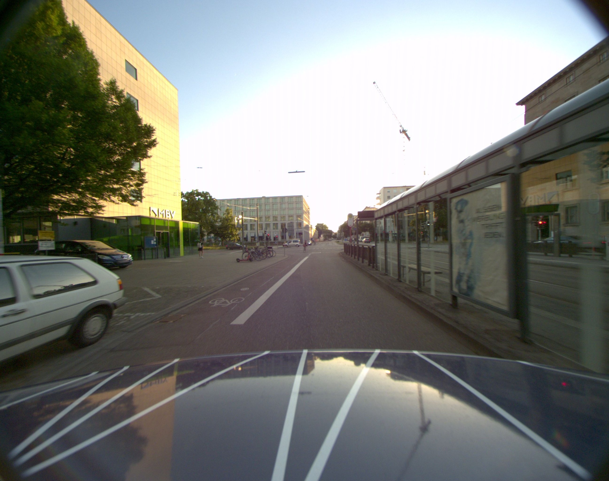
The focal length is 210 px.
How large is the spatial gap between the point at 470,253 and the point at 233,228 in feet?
195

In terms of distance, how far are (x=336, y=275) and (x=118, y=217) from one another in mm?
22748

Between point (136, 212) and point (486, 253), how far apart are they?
28.6 m

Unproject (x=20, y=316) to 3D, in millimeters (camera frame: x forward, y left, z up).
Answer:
(2523, 3371, -861)

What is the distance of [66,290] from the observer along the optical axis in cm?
374

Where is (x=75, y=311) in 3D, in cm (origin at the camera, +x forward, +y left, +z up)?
(311, 334, -99)

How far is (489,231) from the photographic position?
10.1ft

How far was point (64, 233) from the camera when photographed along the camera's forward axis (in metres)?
16.8

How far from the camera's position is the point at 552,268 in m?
10.3

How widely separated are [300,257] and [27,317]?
17852 millimetres

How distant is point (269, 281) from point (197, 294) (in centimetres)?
273

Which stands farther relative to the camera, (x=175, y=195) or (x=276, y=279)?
(x=175, y=195)

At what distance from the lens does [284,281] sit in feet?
29.5

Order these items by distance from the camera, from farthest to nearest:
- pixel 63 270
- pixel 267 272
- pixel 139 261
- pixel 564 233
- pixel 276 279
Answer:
pixel 564 233, pixel 139 261, pixel 267 272, pixel 276 279, pixel 63 270

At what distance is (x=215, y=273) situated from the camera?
10904mm

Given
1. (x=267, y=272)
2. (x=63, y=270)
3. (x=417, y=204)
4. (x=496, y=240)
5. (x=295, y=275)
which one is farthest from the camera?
(x=267, y=272)

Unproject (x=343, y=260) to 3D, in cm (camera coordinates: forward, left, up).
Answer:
(1675, -294, -134)

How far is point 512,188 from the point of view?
2644 mm

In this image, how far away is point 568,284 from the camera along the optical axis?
720cm

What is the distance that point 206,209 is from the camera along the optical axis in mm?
60723

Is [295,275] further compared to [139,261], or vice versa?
[139,261]

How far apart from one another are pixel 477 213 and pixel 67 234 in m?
25.6

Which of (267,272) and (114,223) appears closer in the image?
(267,272)
